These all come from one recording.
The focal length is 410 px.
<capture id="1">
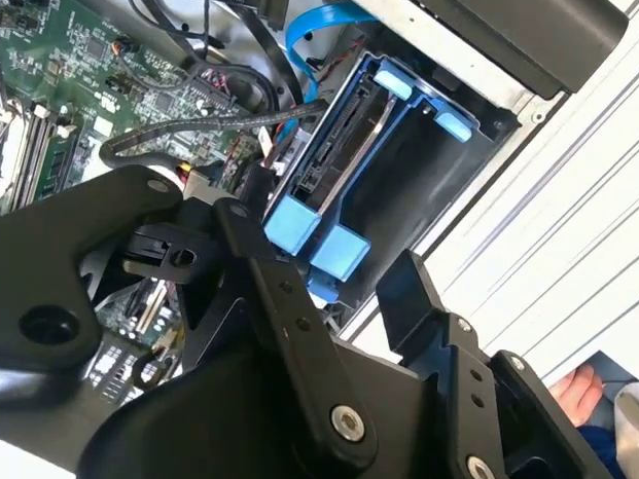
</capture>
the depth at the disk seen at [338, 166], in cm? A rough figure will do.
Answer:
19 centimeters
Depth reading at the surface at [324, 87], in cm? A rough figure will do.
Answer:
21 centimeters
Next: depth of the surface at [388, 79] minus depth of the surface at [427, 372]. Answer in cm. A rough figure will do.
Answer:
6 centimeters
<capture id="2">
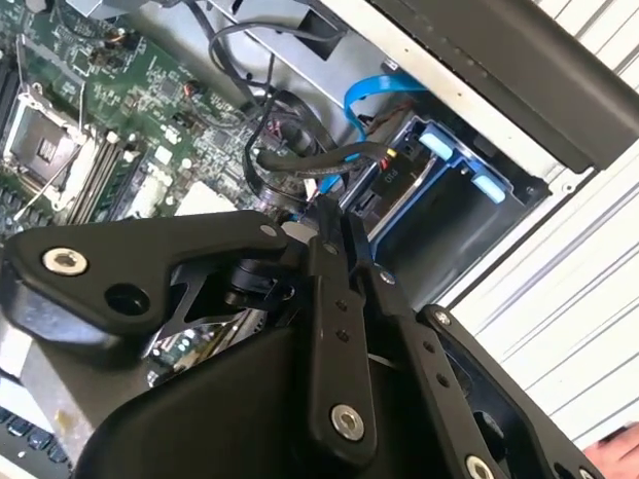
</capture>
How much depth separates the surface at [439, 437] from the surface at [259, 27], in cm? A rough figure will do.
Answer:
17 centimeters
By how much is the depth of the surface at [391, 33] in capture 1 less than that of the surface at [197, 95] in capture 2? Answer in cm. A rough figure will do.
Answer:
17 centimeters
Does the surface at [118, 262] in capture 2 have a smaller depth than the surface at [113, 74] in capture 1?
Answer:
Yes
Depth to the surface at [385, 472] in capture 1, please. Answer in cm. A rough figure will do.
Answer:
7 centimeters
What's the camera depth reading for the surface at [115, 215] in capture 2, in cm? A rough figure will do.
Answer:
39 centimeters
